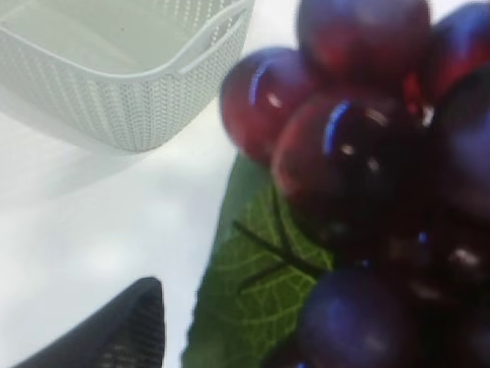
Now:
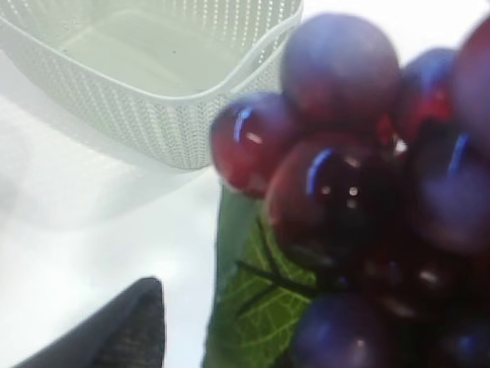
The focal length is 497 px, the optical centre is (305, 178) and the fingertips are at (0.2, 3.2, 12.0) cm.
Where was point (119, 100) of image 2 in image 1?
[59, 76]
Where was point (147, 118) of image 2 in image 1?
[88, 95]
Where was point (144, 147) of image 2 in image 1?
[85, 126]
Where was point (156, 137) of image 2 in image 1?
[98, 116]
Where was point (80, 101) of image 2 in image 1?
[17, 76]
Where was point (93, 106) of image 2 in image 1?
[31, 82]
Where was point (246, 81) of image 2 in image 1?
[196, 62]
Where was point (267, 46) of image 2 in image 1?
[219, 26]
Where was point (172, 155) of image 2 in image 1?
[116, 136]
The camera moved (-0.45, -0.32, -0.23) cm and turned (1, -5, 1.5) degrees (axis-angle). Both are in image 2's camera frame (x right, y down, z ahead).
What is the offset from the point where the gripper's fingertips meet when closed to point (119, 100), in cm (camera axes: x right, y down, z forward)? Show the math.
Match in image 1: (59, 76)
Lens distortion: small, but there's too little parallax to triangulate reliably
Estimated depth ≈ 29.6 cm
Right of the camera = (x − centre x) × depth / focal length = (119 − 305) × 29.6 / 497 = -11.1 cm
Down from the camera = (y − centre y) × depth / focal length = (100 − 178) × 29.6 / 497 = -4.6 cm
From the fingertips = (right, down, depth) − fingertips = (-11.1, -4.6, 29.6) − (0.2, 3.2, 12.0) = (-11.3, -7.8, 17.6) cm
Is that point where the fingertips would close? no
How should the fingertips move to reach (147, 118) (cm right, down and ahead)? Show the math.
Match in image 1: (88, 95)
Lens distortion: small, but there's too little parallax to triangulate reliably
Estimated depth ≈ 30.0 cm
Right of the camera = (x − centre x) × depth / focal length = (147 − 305) × 30.0 / 497 = -9.5 cm
Down from the camera = (y − centre y) × depth / focal length = (118 − 178) × 30.0 / 497 = -3.6 cm
From the fingertips = (right, down, depth) − fingertips = (-9.5, -3.6, 30.0) − (0.2, 3.2, 12.0) = (-9.7, -6.8, 18.0) cm
Is that point where the fingertips would close? no
